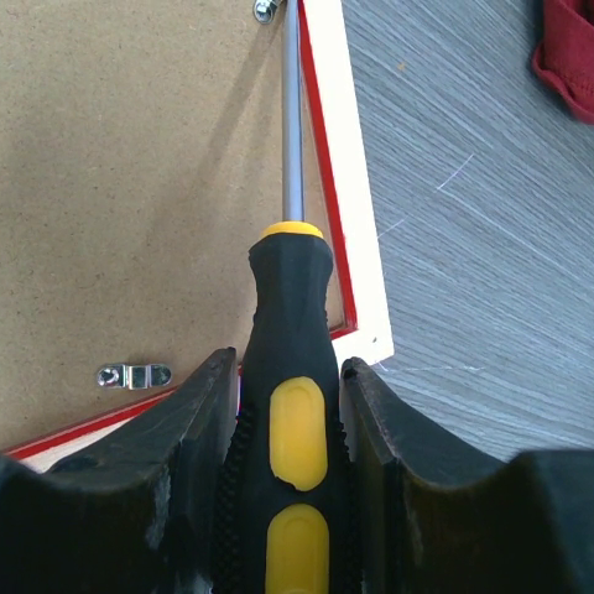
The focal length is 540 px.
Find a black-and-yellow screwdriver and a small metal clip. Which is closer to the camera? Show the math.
Black-and-yellow screwdriver: at (285, 547), depth ≈ 9.8 cm
Small metal clip: at (118, 376), depth ≈ 17.4 cm
Comparison: 9.8 < 17.4
Closer: black-and-yellow screwdriver
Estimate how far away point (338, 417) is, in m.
0.121
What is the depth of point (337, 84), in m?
0.207
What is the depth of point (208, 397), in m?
0.111
